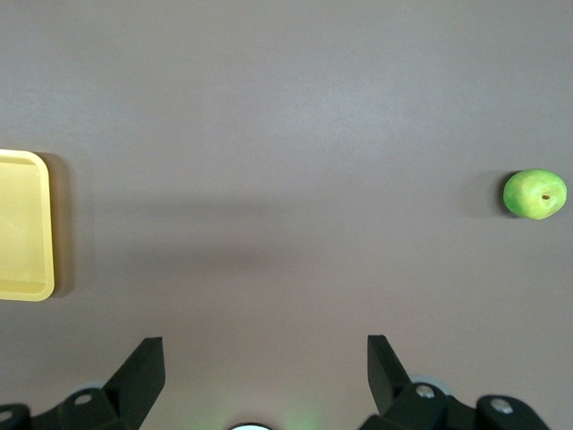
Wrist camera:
Operator: What's the straight distance from the apple at (534, 193) over to the point at (24, 73)? I need it in cm.
Robot: 84.4 centimetres
Operator: How far does the camera sit from the apple at (534, 193)? I need it in cm.
Robot: 53.4 centimetres
Operator: The point at (139, 311) or the point at (551, 196), farther from camera?
Robot: The point at (139, 311)
Operator: The point at (24, 73) closer than 30 centimetres to the lens?
Robot: Nope
Operator: Estimate how far from the lens the point at (445, 55) is. I need it in cm.
Robot: 55.7 centimetres
Operator: I need the actual distance from the point at (445, 55) to the point at (139, 311), not the on-screen one. I need it in cm.
Robot: 69.5 centimetres
Operator: More than 29 centimetres between the camera and the point at (53, 100)?
Robot: Yep
